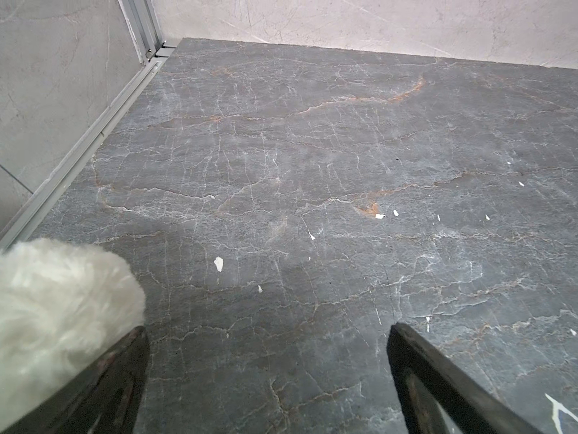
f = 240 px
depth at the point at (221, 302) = 15.9 centimeters
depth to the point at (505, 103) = 29.5 centimeters
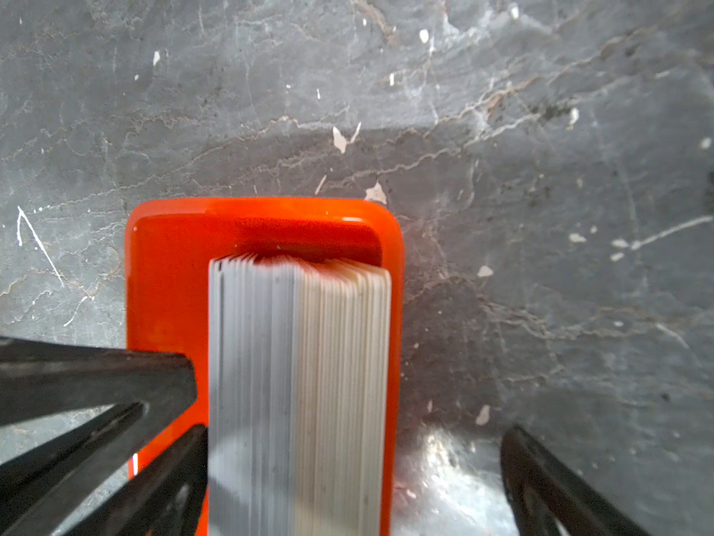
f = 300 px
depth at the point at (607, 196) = 8.6 centimeters
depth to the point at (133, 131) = 15.8 centimeters
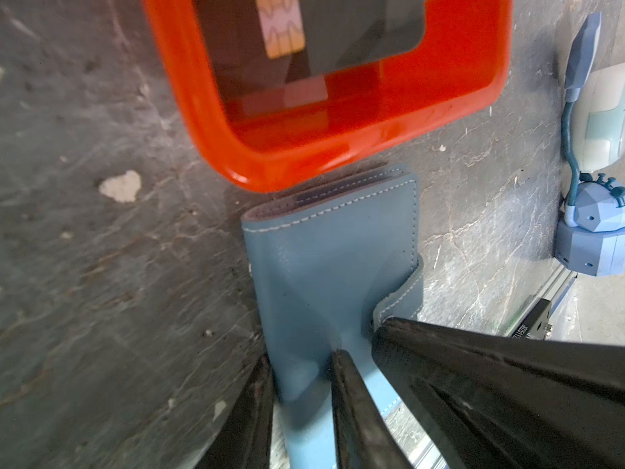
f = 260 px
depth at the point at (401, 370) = 9.1 centimeters
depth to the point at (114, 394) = 6.9 centimeters
